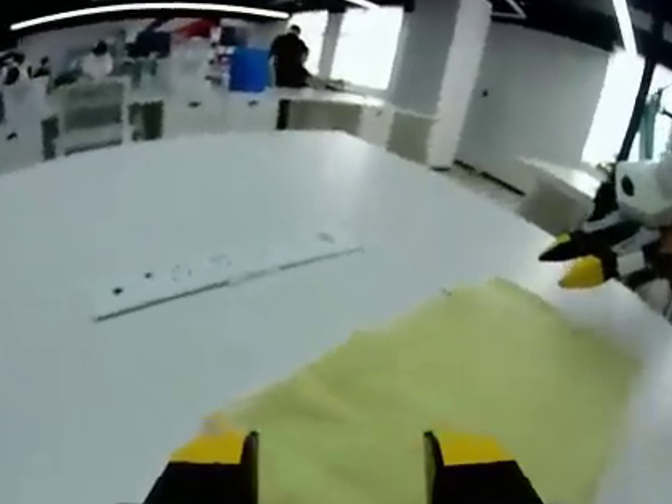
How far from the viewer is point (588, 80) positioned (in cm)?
288.6

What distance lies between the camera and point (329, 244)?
39.1 cm

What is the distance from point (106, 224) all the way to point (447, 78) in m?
3.959

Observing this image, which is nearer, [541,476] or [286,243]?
[541,476]

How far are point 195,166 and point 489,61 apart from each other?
184.91 inches

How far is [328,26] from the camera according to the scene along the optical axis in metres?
5.037

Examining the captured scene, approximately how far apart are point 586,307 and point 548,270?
0.280 ft

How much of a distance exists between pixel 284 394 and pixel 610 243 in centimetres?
34.1

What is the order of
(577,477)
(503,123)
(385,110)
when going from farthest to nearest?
1. (503,123)
2. (385,110)
3. (577,477)

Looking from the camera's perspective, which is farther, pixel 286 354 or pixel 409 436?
pixel 286 354

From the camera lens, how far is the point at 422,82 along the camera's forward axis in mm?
3639

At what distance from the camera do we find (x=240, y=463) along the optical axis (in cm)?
7.8

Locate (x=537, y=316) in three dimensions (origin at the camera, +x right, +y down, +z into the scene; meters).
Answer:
(0.211, 0.062, 0.306)

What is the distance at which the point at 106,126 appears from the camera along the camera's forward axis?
158.3cm

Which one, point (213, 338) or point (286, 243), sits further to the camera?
point (286, 243)

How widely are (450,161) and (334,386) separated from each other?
14.506 feet

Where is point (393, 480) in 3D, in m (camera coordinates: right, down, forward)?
(0.033, 0.129, 0.159)

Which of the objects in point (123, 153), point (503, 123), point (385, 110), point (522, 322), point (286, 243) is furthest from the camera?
point (503, 123)

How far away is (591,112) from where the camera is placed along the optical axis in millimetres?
3004

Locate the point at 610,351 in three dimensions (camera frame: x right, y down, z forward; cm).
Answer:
(30.4, 9.9, 27.1)

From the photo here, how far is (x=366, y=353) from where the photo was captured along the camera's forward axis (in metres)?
0.245

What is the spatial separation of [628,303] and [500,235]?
24.3 centimetres

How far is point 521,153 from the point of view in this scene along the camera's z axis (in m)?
3.906
